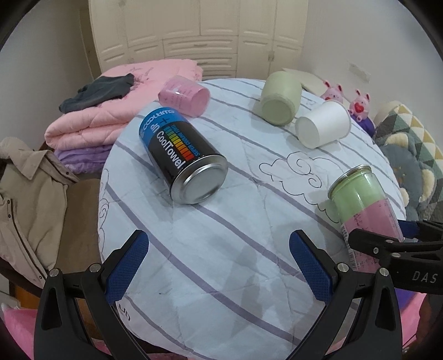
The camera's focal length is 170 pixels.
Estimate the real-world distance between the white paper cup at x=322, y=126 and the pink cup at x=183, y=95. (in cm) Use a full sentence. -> The actual distance between the white paper cup at x=322, y=126 and the pink cup at x=183, y=95 is close to 21.7 centimetres.
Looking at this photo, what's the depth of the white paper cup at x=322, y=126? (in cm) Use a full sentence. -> The white paper cup at x=322, y=126 sits 20.5 centimetres from the camera.
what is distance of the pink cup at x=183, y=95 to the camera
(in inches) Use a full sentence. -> The z-distance from the camera to the pink cup at x=183, y=95 is 9.6 inches.
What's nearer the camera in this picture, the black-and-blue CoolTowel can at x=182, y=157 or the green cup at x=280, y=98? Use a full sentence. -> Comparing the black-and-blue CoolTowel can at x=182, y=157 with the green cup at x=280, y=98, the nearer to the camera is the black-and-blue CoolTowel can.
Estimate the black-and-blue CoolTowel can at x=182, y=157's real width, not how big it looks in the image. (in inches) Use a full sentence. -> A gripper closing on the black-and-blue CoolTowel can at x=182, y=157 needs an opening of about 2.1 inches.
